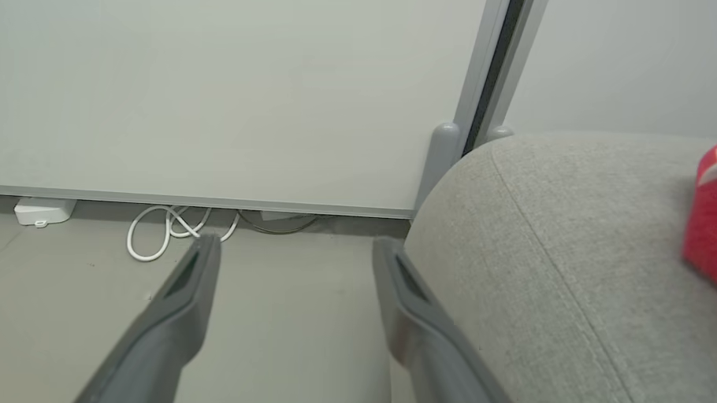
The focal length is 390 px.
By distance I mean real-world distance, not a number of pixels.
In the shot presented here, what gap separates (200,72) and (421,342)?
56.7 centimetres

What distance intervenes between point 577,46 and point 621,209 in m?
0.427

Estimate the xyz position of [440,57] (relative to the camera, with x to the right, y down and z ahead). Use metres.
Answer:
(0.109, -0.198, 0.565)

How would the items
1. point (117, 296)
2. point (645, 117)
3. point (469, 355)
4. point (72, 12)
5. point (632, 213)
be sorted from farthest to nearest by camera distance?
point (645, 117) > point (117, 296) > point (72, 12) > point (632, 213) > point (469, 355)

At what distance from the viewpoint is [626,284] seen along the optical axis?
0.187 meters

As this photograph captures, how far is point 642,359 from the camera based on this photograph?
15.7 centimetres

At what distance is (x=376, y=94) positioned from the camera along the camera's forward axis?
0.586 metres

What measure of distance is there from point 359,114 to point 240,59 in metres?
0.190

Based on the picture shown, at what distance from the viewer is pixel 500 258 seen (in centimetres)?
23.7

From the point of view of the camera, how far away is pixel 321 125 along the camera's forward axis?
0.604 meters

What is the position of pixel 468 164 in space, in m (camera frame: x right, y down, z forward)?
(0.090, -0.030, 0.343)

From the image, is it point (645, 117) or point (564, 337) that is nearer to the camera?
point (564, 337)

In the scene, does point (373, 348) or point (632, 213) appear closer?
point (632, 213)

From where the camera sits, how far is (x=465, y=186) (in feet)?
1.033

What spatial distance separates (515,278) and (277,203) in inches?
20.15

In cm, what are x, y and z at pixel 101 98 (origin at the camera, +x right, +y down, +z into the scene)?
(-39.3, -16.0, 54.6)

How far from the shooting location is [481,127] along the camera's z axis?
2.091 feet

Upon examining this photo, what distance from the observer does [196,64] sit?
0.535 m

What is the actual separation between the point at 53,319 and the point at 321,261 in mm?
427

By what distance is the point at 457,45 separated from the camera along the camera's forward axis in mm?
558

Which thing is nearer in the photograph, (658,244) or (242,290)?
(658,244)

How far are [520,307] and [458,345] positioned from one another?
15.0 cm

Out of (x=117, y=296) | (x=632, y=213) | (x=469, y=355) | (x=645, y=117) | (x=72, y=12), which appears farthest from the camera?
(x=645, y=117)
